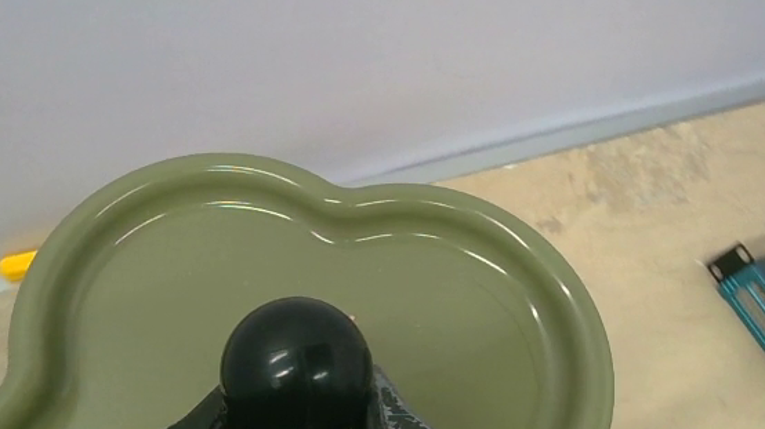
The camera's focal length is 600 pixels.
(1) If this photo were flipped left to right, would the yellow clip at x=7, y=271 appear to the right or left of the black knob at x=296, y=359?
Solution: Right
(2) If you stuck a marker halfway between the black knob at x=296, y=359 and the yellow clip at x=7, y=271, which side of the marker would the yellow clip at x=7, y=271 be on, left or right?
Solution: Left
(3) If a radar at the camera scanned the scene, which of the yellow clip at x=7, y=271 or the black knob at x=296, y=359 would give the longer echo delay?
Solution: The yellow clip
